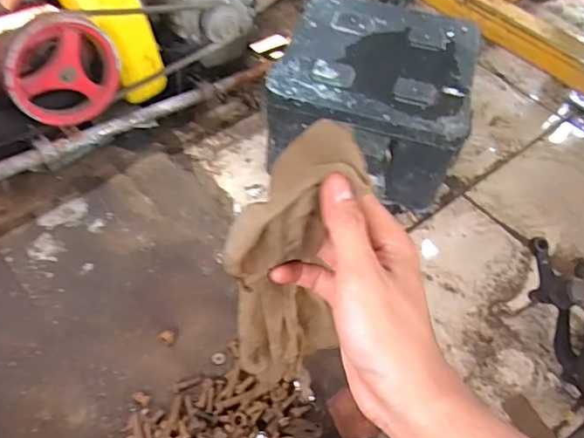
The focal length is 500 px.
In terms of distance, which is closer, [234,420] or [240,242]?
[240,242]

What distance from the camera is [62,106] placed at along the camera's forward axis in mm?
879

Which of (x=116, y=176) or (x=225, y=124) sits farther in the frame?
(x=225, y=124)

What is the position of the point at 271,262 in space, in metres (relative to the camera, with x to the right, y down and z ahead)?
(-0.012, 0.025, 0.295)

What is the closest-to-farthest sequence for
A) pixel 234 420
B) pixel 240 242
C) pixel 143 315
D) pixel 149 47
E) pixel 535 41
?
pixel 240 242
pixel 234 420
pixel 143 315
pixel 149 47
pixel 535 41

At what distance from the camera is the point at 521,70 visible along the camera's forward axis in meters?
1.291

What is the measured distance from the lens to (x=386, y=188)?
0.991 m

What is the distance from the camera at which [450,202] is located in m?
1.051

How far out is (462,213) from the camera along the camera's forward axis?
102.7 centimetres

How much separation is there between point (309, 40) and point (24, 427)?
31.80 inches

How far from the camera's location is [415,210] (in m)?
1.008

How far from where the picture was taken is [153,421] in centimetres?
72.8

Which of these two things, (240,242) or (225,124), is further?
(225,124)

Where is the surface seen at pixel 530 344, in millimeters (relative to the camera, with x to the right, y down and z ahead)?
(412, 217, 864)

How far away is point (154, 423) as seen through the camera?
2.381 ft

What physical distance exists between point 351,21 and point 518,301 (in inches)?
24.83

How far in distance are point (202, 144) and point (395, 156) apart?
0.434 m

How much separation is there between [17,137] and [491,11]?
1030 millimetres

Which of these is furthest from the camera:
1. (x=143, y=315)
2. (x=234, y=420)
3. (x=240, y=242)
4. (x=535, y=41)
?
(x=535, y=41)

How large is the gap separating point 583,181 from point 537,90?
0.314m

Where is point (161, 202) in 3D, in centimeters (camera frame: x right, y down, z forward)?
(-25.6, -3.2, 98.9)

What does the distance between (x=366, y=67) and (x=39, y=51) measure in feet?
1.844

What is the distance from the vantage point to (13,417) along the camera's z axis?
28.98 inches
